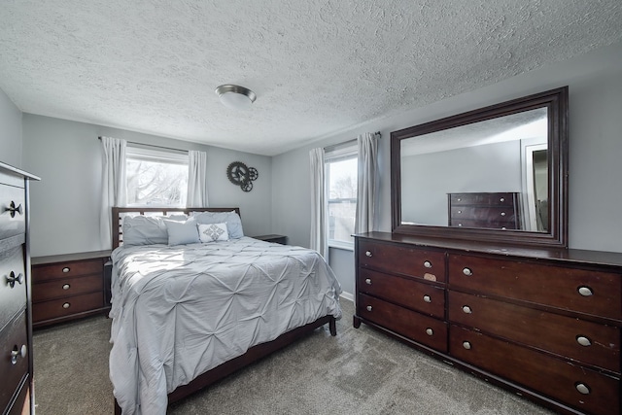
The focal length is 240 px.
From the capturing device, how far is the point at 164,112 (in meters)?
2.64

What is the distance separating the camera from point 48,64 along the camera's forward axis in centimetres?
177

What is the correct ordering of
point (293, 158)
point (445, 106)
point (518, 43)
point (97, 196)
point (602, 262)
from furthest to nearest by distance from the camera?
point (293, 158) → point (97, 196) → point (445, 106) → point (518, 43) → point (602, 262)

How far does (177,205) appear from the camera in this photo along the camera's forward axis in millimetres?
3662

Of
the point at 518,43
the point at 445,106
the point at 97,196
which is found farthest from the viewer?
the point at 97,196

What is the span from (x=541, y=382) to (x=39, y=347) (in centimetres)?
392

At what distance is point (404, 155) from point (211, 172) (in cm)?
301

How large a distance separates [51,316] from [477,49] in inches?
175

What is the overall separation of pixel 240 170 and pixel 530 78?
12.7 ft

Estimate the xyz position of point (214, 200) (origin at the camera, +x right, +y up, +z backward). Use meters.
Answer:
(-1.62, 0.11, -4.00)

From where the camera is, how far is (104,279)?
273 cm

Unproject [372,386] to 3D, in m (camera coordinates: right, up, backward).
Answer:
(0.44, -1.28, -1.71)

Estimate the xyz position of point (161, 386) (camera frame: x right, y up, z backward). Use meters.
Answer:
(-0.83, -0.99, -1.32)

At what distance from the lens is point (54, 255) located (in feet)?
9.18

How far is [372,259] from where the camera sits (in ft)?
7.79

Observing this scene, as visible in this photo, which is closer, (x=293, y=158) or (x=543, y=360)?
(x=543, y=360)

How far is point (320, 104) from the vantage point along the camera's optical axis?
2.48 meters

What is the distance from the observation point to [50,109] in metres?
2.58

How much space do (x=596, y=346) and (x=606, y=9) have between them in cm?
185

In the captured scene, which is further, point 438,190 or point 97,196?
point 97,196

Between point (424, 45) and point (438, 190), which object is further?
point (438, 190)

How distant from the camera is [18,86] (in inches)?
82.4

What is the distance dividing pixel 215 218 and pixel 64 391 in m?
2.15
